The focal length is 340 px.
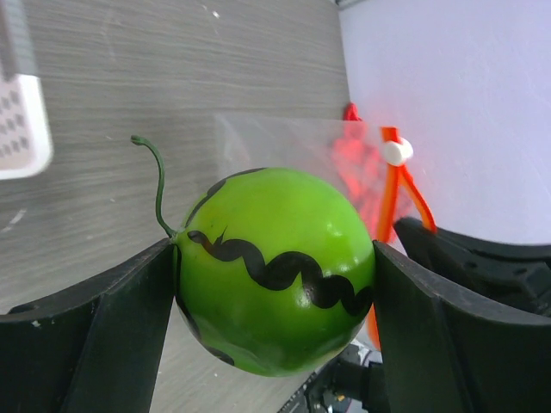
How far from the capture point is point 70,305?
74mm

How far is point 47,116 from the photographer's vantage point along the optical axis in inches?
11.65

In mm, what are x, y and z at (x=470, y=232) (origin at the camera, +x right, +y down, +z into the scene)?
(435, 55, 748)

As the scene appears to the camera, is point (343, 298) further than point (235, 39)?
No

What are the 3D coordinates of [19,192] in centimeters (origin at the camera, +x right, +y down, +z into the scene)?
(-21.4, -1.3, 27.8)

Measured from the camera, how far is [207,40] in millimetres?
444

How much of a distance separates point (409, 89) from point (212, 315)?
2.558 ft

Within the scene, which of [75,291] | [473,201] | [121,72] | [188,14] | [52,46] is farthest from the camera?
[473,201]

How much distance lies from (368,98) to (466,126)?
0.748ft

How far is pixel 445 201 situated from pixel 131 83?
0.686 metres

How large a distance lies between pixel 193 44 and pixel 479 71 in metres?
0.574

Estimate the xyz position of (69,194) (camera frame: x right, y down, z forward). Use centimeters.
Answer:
(-19.0, -1.2, 30.7)

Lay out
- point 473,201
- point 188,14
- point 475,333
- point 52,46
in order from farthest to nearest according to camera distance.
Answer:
point 473,201
point 188,14
point 52,46
point 475,333

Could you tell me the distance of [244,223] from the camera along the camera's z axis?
0.374 ft

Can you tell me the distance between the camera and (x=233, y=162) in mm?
474

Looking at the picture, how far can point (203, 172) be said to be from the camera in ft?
1.417

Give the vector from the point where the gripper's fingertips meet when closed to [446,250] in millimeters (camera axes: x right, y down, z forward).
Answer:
(128, 15, 98)

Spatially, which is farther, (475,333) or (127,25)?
(127,25)

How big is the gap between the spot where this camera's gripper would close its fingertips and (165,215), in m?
0.267

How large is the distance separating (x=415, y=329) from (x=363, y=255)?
0.109 ft

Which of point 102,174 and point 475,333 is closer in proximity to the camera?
point 475,333

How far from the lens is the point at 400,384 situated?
4.15 inches

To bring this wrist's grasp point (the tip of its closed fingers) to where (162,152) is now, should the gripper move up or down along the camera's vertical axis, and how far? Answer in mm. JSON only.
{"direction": "up", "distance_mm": 80}

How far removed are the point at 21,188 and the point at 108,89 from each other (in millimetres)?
127

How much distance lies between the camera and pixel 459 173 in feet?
2.407

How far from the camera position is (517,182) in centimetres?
67.5

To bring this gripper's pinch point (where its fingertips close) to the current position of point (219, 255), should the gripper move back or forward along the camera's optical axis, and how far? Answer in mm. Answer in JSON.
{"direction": "back", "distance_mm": 37}
